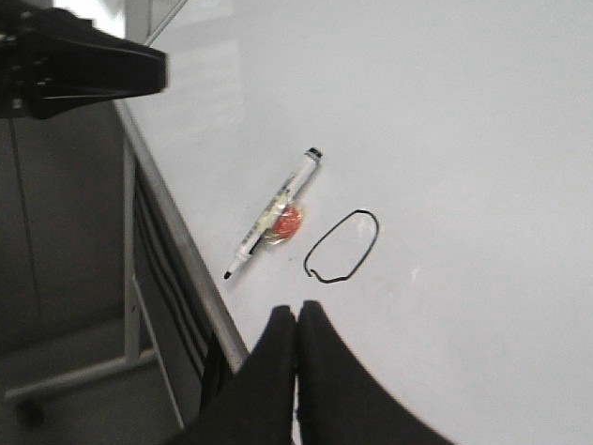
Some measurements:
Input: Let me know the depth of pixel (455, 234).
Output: 316 millimetres.
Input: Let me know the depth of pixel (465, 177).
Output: 326 millimetres.
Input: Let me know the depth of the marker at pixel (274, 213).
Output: 395 millimetres.
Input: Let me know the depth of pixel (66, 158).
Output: 1008 millimetres.
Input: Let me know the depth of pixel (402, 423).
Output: 66 millimetres.
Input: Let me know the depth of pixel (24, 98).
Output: 242 millimetres.
